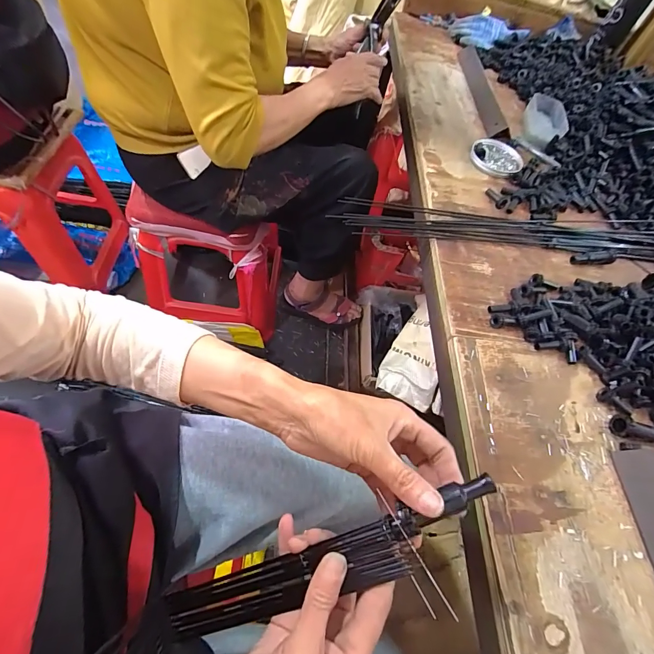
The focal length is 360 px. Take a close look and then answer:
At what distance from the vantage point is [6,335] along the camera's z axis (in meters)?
0.257

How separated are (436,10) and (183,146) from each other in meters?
0.715

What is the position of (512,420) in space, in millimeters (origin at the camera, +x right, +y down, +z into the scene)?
(200, 101, 392)

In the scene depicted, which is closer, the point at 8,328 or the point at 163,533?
the point at 8,328

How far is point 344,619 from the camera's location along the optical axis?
0.843 feet

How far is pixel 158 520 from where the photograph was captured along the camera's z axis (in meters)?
0.367

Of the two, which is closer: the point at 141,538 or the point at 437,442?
the point at 437,442

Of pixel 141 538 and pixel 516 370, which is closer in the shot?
pixel 141 538

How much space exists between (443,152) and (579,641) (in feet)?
2.103

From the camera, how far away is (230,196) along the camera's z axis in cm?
69.5

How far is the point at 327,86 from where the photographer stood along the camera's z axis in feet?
2.066

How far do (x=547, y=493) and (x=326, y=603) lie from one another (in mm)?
246

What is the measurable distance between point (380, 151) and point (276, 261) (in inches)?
17.97

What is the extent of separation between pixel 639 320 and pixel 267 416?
1.566 ft

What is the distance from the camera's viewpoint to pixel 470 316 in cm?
45.3

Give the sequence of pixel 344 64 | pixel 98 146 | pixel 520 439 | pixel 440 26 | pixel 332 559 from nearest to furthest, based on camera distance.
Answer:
pixel 332 559 < pixel 520 439 < pixel 344 64 < pixel 440 26 < pixel 98 146

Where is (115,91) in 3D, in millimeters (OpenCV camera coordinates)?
(-340, -378, 583)

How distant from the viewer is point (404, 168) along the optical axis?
1.059 meters

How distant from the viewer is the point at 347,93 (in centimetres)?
65.0

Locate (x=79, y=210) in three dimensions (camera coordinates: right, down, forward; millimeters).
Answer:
(-831, -390, 1219)

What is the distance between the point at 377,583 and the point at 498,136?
2.373ft

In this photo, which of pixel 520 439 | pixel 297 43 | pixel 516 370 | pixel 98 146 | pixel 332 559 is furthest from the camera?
pixel 98 146

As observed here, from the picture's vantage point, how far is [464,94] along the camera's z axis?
710 millimetres
